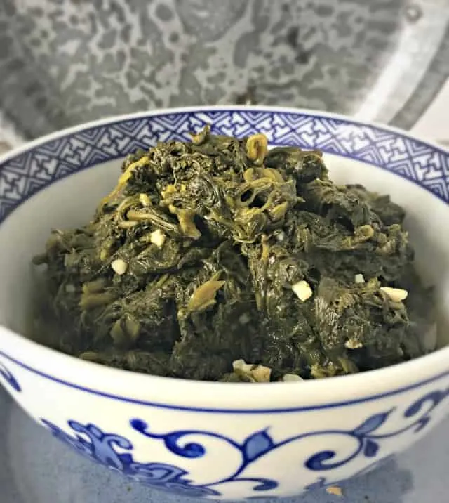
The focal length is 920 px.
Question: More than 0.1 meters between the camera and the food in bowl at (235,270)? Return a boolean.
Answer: True

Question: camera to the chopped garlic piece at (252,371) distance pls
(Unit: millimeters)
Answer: 226 millimeters

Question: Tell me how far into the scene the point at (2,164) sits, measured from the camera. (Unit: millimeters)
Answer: 265 millimeters

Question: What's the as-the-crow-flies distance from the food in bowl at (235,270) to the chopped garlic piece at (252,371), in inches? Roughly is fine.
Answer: 1 inch

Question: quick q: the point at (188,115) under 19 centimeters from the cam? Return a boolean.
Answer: False

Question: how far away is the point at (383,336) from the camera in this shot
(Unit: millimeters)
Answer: 225 millimeters

